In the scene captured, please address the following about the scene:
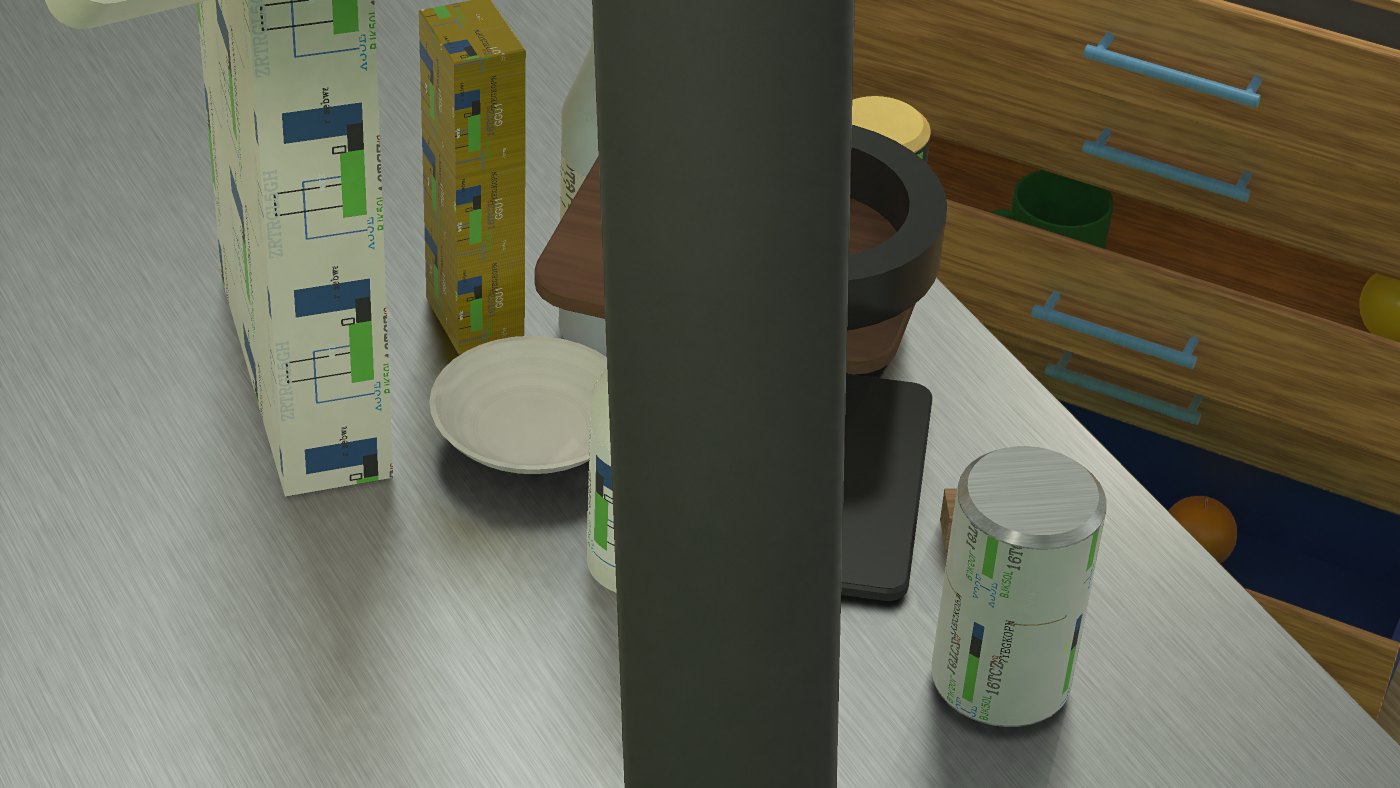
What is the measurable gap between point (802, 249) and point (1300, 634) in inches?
68.49

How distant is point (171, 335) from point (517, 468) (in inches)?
8.90

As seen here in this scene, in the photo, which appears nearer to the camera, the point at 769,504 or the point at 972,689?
the point at 769,504

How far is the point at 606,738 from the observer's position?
1.218 metres

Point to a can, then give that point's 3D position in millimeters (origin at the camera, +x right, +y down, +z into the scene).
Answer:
(1017, 585), at (139, 84, 1170)

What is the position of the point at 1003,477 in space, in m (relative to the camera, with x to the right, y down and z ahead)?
(0.134, 0.037, 1.182)

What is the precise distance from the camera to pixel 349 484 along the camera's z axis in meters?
1.337

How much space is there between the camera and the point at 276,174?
1203 mm

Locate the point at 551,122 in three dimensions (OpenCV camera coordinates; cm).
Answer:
(-8.8, -16.1, 158.6)

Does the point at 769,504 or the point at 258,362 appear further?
the point at 258,362

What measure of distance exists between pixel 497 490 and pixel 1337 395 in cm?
113.5

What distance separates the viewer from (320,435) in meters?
1.310

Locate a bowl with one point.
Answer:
(519,403)

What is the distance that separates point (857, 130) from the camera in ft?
3.444

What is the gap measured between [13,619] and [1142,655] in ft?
1.754

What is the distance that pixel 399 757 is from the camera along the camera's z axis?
120.3 centimetres

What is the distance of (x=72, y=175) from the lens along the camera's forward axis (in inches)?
60.03

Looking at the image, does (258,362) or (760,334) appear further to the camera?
(258,362)

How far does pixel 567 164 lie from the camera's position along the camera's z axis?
1359 mm
